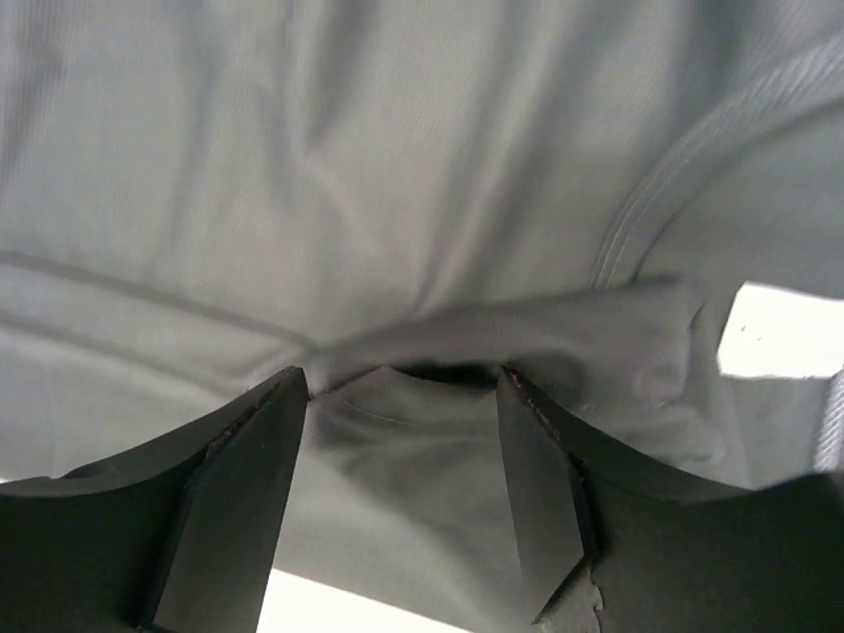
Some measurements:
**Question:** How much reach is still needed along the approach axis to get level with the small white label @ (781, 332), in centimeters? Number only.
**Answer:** 0.7

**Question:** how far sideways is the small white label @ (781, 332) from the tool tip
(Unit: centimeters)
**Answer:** right: 10.6

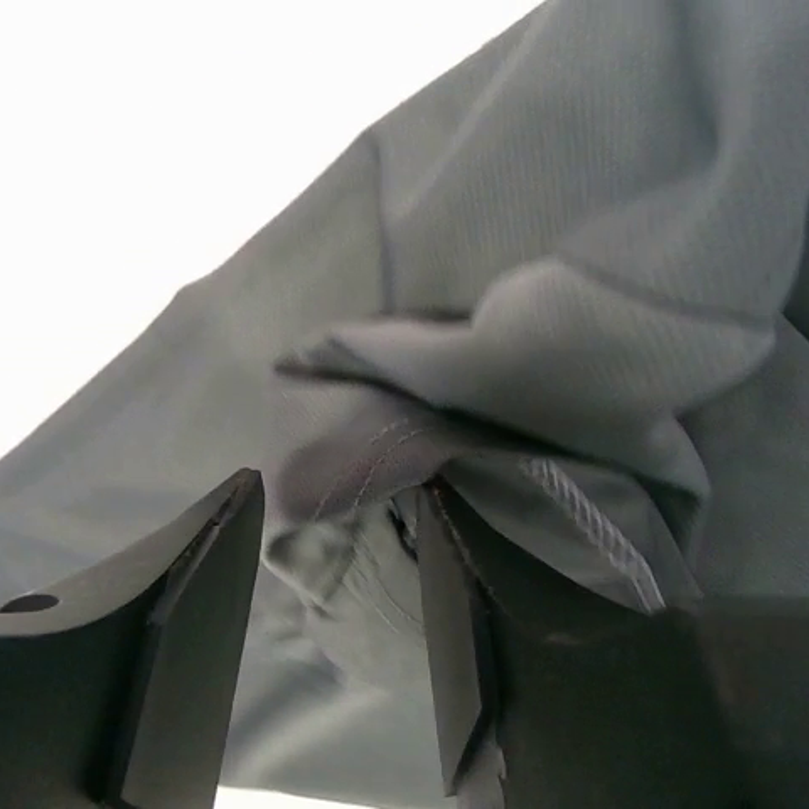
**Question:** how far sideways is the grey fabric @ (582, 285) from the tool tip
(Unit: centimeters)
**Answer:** right: 3.5

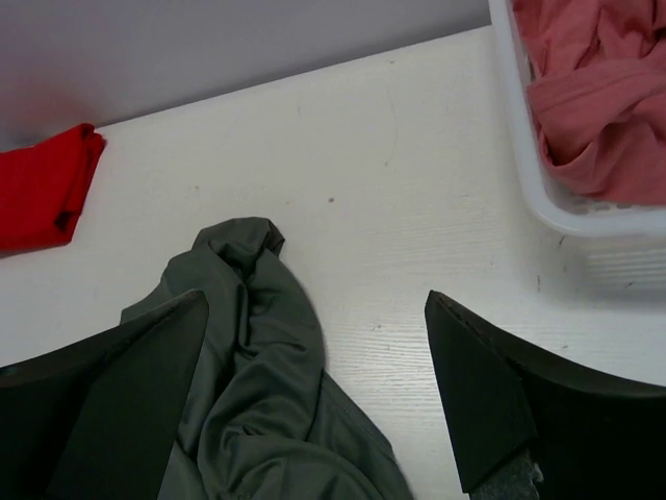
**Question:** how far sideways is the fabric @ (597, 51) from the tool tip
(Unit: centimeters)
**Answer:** right: 25.4

